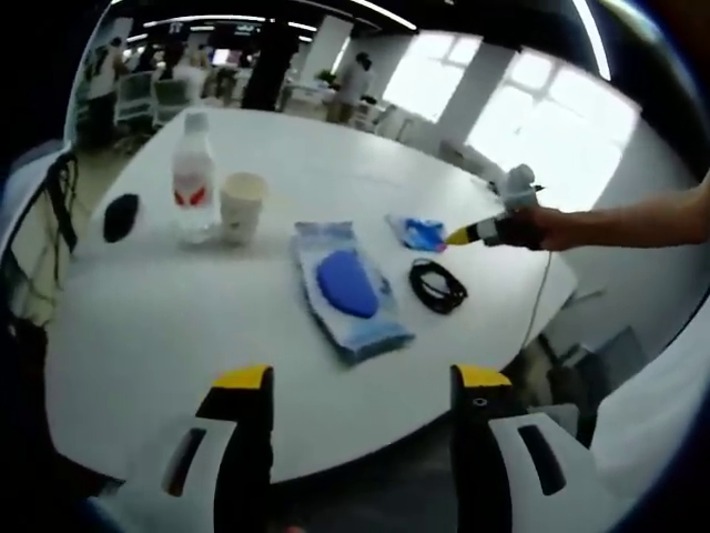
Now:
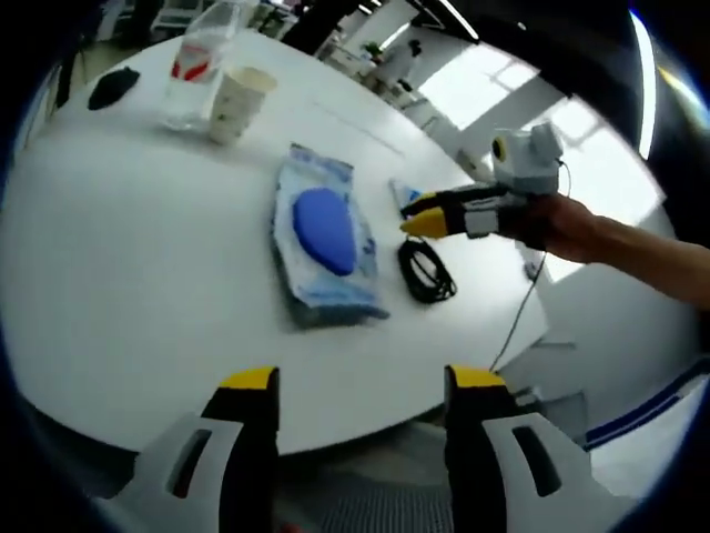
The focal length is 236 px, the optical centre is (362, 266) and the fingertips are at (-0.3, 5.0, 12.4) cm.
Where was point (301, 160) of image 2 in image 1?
[309, 236]
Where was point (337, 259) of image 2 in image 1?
[363, 307]
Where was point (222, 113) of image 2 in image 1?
[233, 222]
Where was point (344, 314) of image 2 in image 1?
[380, 346]
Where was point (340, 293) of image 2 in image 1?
[372, 332]
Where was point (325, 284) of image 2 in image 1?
[360, 329]
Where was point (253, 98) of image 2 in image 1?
[255, 206]
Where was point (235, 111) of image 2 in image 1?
[244, 218]
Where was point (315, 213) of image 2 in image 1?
[335, 276]
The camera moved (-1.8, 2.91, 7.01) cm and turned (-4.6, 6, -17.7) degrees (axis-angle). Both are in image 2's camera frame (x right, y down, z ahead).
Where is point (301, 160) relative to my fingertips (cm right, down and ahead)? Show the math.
Match in image 1: (309, 236)
Lens distortion: too large to triangulate
Depth by eye ≈ 26.0 cm
Right of the camera ≈ -7.4 cm
Down from the camera ≈ -12.9 cm
Offset = (right, down, depth) - fingertips = (-7.4, -12.9, 26.0) - (-0.3, 5.0, 12.4) = (-7.1, -17.9, 13.6) cm
Between the fingers? no
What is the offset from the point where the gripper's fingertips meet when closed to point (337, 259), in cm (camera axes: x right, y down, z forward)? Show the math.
Match in image 1: (363, 307)
Lens distortion: small
Corrected for the turn = (363, 307) rotated by (4.6, -6, 17.7) degrees = (329, 283)
Parallax in y = 283 - 259 = 24 px
Pixels from centre = 283 - 266 = 17 px
Depth = (focal length * move down - pixels from centre * move ahead) / parallax = (236 * 2.91 - 17 * 7.01) / 24 = (686.76 - 119.17) / 24 = 567.59 / 24 = 23.6 cm
Right of the camera = (x - centre x) * depth / focal length = (337 - 362) * 23.6 / 236 = -2.5 cm
Down from the camera = (y - centre y) * depth / focal length = (259 - 266) * 23.6 / 236 = -0.7 cm
Offset = (right, down, depth) - fingertips = (-2.5, -0.7, 23.6) - (-0.3, 5.0, 12.4) = (-2.2, -5.7, 11.2) cm
Between the fingers? no
